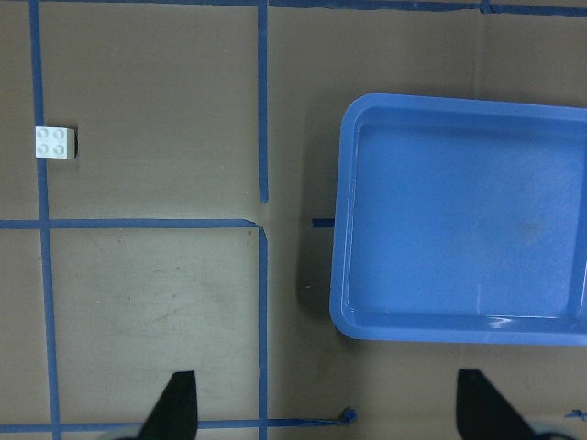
If the block seen at (x=53, y=141) were moved farther out on its current side of the gripper, which way would it go in the image, left or right? Left
For a grab at the centre of this view, which way should the robot correct to get the tray seen at (x=461, y=219), right or left? Right
